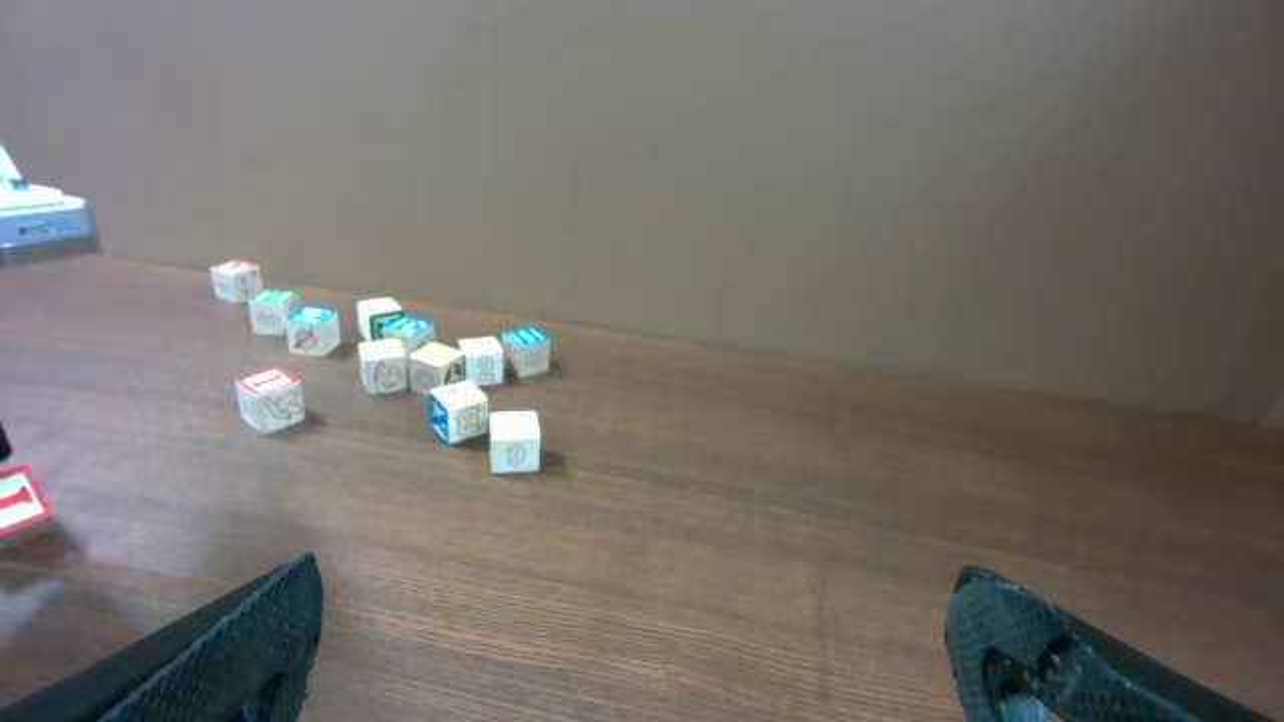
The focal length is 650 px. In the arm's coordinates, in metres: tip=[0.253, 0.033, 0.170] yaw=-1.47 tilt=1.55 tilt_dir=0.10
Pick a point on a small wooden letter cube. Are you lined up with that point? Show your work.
Small wooden letter cube: pixel (438, 359)
Going straight down, the gripper lands: below the image
Gap right in the image ≈ -0.132 m
Gap up in the image ≈ 0.362 m
Image right, in the arm's axes = (cos(yaw), sin(yaw)) = (cos(-1.47), sin(-1.47)) = (0.101, -0.995)
Image up, in the arm's axes = (-sin(yaw), cos(yaw)) = (0.995, 0.101)
Move = gap right * image right + gap up * image up = -0.132 * (0.101, -0.995) + 0.362 * (0.995, 0.101) = (0.347, 0.168) m
New position = tip + move = (0.253, 0.033) + (0.347, 0.168) = (0.600, 0.201) m
Distance to move = sqrt(0.347^2 + 0.168^2) = 0.386 m
Lined up (within 0.02 m)? 0.386 >= 0.02, so no
